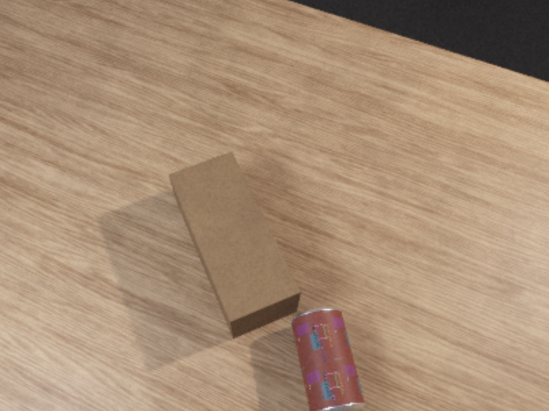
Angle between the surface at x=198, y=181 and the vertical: 90 degrees
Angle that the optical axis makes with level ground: 63 degrees
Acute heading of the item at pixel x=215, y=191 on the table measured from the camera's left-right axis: 66 degrees
